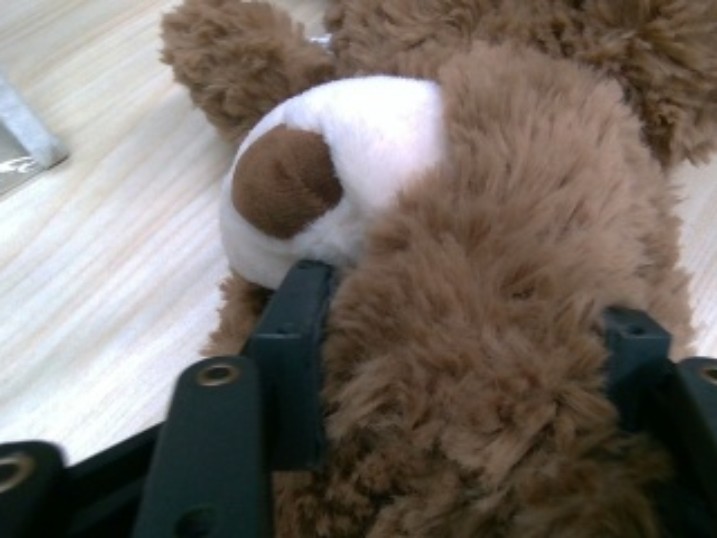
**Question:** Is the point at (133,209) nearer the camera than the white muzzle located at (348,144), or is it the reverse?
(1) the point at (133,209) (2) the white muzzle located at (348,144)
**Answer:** 2

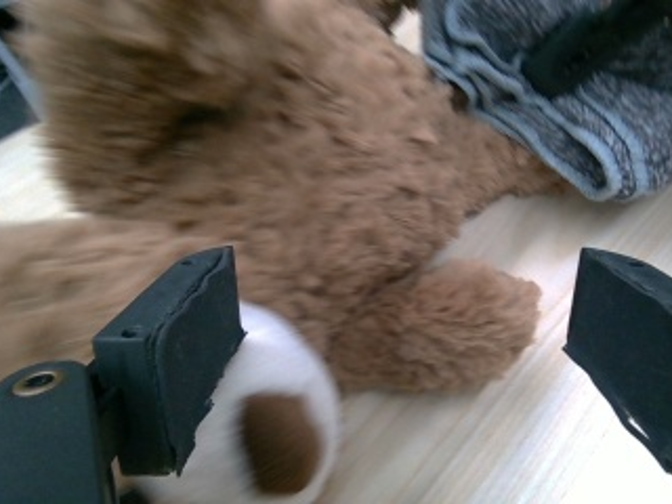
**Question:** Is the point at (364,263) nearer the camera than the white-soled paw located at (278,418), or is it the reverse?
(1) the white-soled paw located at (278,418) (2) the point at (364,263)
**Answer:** 1

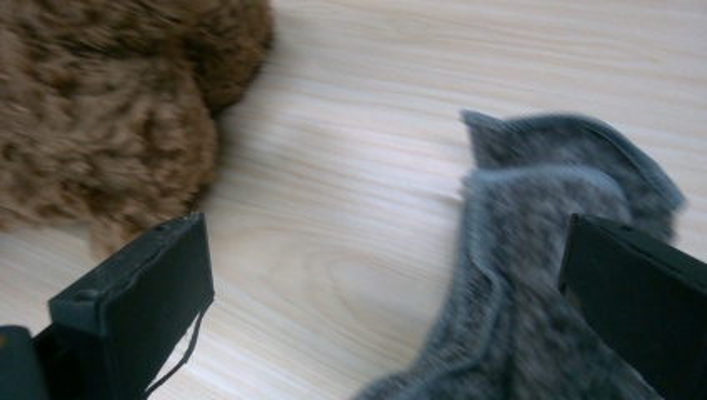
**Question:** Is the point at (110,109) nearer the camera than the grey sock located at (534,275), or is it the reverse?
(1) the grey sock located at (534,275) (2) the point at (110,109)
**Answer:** 1

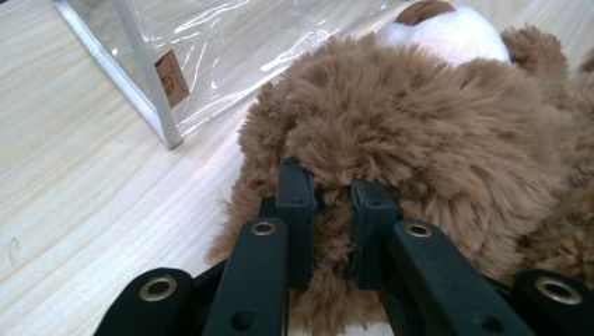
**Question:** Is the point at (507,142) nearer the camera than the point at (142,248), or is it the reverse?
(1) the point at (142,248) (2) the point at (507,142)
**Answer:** 2

